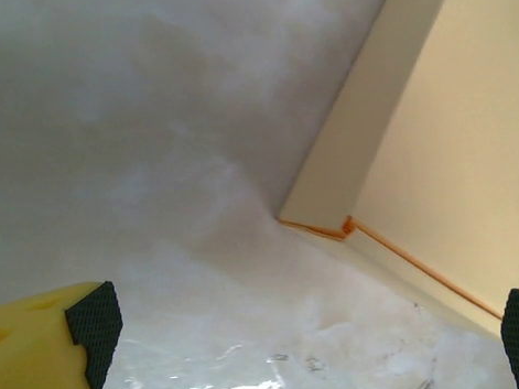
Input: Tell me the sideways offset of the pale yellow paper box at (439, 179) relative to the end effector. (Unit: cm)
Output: 4.2 centimetres right.
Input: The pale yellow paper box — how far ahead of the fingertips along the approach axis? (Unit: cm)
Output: 5.4 centimetres.
